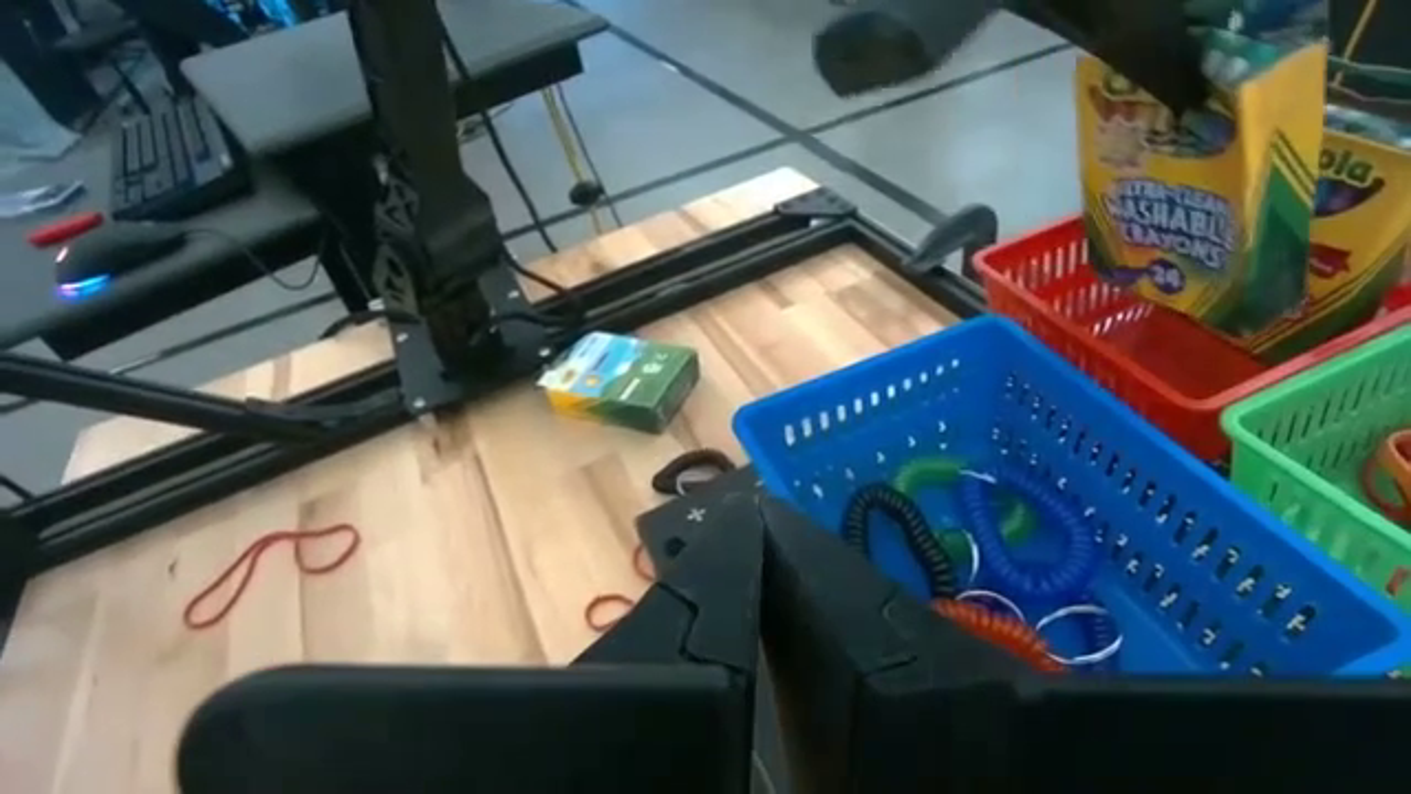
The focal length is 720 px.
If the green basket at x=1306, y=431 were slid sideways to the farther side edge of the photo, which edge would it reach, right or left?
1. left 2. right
1.

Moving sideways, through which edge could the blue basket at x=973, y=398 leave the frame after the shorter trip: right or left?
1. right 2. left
1.

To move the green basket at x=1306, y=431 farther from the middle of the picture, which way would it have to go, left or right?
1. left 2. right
2.

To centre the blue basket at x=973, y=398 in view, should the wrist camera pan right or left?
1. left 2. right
2.

